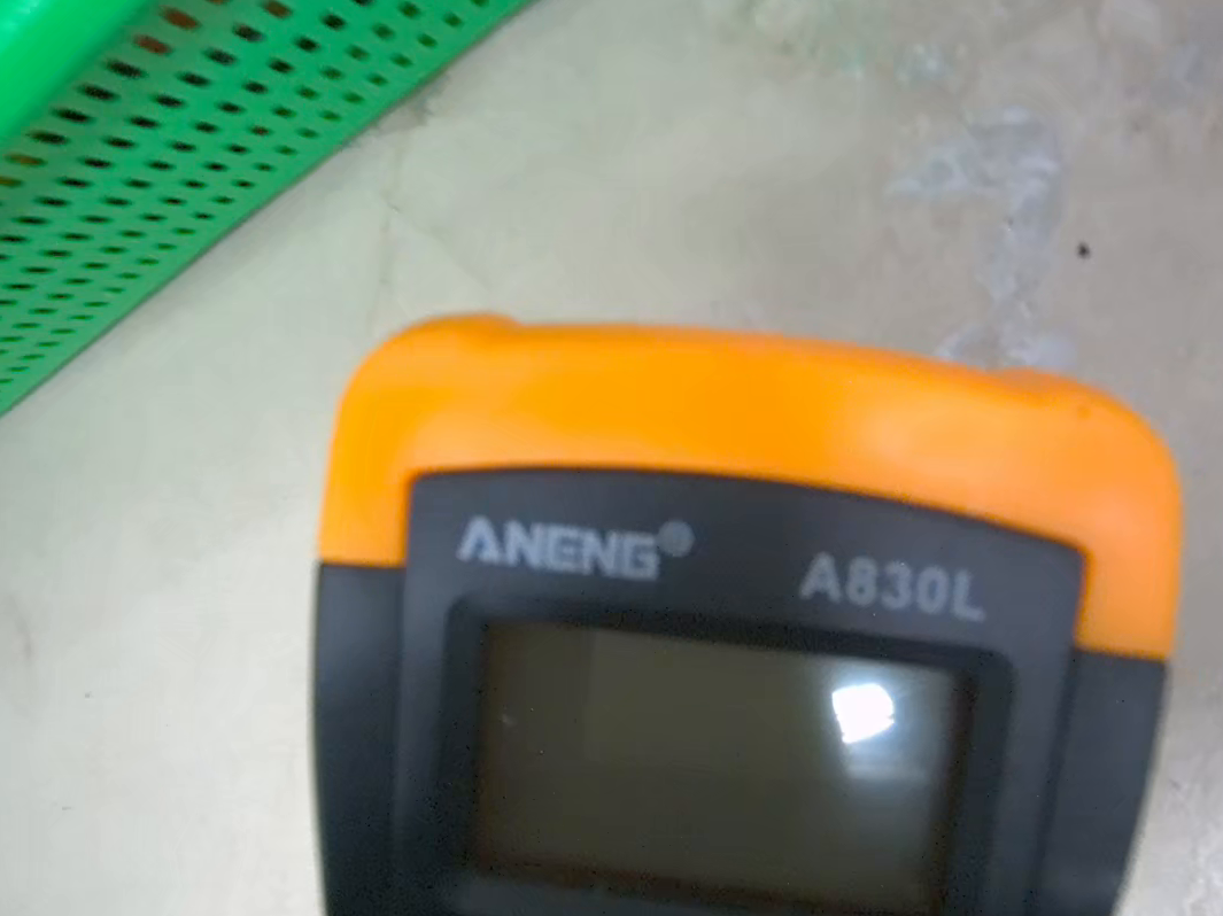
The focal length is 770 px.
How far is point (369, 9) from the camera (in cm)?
15.9
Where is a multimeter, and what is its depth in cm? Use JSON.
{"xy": [752, 421], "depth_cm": 6.3}
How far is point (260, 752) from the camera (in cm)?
22.6
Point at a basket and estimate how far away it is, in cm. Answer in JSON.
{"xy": [108, 218], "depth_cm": 18.3}
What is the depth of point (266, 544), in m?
0.22
